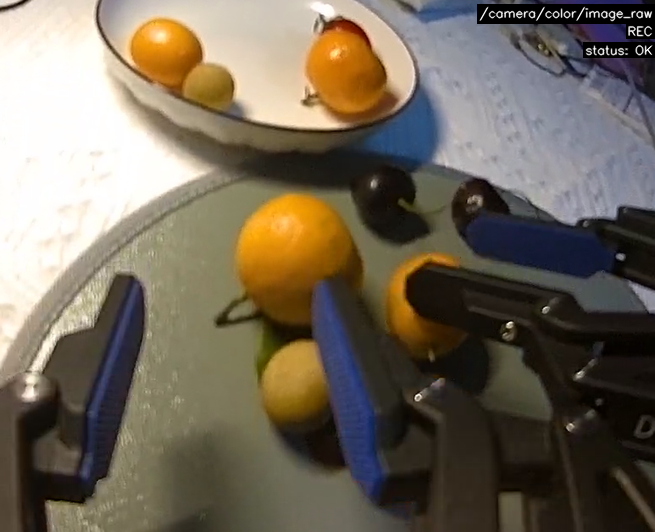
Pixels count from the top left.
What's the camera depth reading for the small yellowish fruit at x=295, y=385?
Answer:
about 14.7 centimetres
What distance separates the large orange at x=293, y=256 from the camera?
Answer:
about 15.4 centimetres
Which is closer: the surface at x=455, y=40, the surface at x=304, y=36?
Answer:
the surface at x=304, y=36
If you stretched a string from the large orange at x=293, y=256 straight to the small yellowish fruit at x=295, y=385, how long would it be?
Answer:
about 3.8 centimetres
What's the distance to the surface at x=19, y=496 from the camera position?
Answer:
about 5.5 centimetres
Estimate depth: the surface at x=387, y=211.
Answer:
about 21.4 centimetres
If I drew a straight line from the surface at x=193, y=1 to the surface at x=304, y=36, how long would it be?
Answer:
about 7.4 centimetres
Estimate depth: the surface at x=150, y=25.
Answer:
about 21.4 centimetres
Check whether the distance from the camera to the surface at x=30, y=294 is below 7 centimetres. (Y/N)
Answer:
N
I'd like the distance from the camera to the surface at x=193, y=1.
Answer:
about 28.1 centimetres
